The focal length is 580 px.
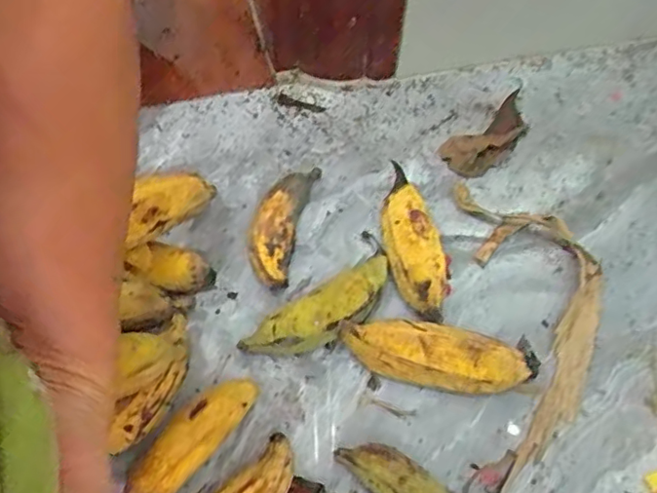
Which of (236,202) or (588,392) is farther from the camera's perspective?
(236,202)

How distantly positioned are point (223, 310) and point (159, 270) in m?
0.05

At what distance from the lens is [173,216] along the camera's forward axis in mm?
405

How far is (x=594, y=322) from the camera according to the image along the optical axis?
414 millimetres

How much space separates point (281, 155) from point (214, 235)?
0.10 metres

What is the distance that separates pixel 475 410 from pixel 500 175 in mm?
200

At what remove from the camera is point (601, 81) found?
56.4 centimetres

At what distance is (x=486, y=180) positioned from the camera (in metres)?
0.48

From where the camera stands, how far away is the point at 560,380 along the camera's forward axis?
0.39 m

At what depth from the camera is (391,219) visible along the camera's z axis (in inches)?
17.21

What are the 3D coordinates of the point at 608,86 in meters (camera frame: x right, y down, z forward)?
(0.270, -0.155, 0.561)

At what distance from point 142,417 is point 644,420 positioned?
31.7cm

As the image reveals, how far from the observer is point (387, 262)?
1.392ft

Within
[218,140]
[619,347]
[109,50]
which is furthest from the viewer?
[218,140]

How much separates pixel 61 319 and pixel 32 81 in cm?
9.6

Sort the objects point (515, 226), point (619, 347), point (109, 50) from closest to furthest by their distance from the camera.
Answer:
1. point (109, 50)
2. point (619, 347)
3. point (515, 226)

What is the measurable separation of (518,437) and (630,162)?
264mm

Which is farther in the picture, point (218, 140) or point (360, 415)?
point (218, 140)

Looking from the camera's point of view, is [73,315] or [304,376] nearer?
[73,315]

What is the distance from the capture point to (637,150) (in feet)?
1.63

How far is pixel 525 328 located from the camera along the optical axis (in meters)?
0.41

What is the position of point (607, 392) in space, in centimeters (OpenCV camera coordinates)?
(18.6, 9.7, 38.6)

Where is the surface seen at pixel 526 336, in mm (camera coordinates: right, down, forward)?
(138, 63, 405)
